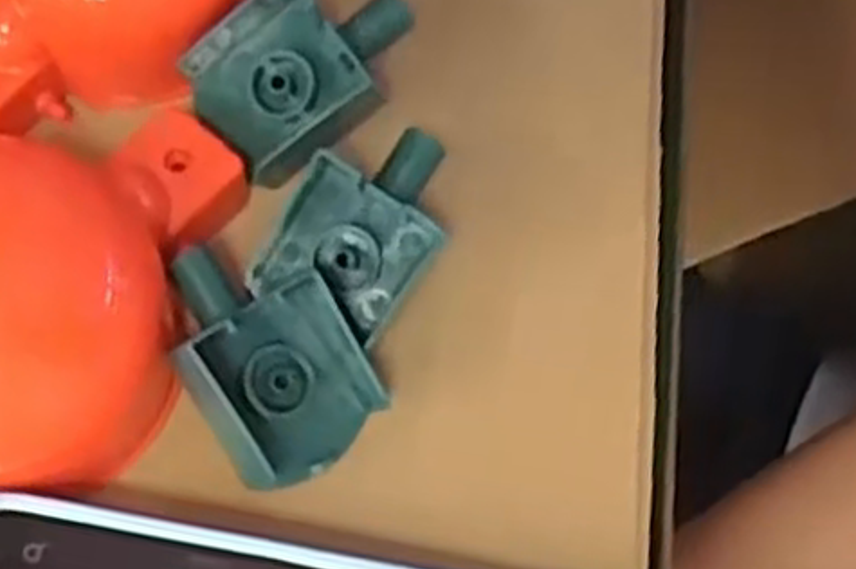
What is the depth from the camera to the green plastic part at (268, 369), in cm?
23.4
